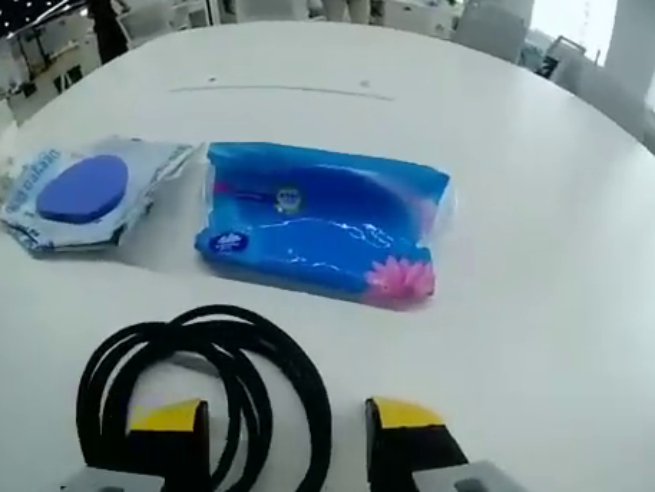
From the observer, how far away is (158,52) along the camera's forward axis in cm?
54.0

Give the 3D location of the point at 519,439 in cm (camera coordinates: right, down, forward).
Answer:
(10.0, 9.0, 10.4)

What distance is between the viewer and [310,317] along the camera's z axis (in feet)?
0.467

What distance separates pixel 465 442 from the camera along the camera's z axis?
0.106 meters

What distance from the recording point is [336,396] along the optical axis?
4.68 inches

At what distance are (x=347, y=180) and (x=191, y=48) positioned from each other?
2.052 ft

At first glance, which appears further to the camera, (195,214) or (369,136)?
(369,136)

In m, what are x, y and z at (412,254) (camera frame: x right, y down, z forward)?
(0.043, 0.004, 0.151)

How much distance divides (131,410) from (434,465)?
0.128 metres

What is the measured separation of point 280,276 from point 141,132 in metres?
0.244

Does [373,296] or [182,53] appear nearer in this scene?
[373,296]

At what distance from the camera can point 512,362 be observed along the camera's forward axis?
13.1 cm

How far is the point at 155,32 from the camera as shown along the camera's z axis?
1896mm

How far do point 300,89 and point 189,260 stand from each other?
0.255 m

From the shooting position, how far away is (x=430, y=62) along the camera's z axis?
0.465 metres

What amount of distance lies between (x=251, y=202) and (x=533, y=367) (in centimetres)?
18.2

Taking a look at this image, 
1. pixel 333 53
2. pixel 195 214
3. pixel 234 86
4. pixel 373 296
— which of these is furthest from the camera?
pixel 333 53

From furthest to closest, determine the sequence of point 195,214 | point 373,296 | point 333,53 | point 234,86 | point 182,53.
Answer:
point 182,53 > point 333,53 > point 234,86 > point 195,214 > point 373,296

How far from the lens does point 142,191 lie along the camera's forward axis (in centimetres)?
17.0

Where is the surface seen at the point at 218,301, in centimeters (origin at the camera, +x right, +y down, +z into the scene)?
(-5.5, 2.8, 14.4)

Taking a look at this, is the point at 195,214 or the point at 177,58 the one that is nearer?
the point at 195,214

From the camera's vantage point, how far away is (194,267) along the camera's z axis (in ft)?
0.514

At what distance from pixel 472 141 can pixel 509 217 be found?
0.357 ft
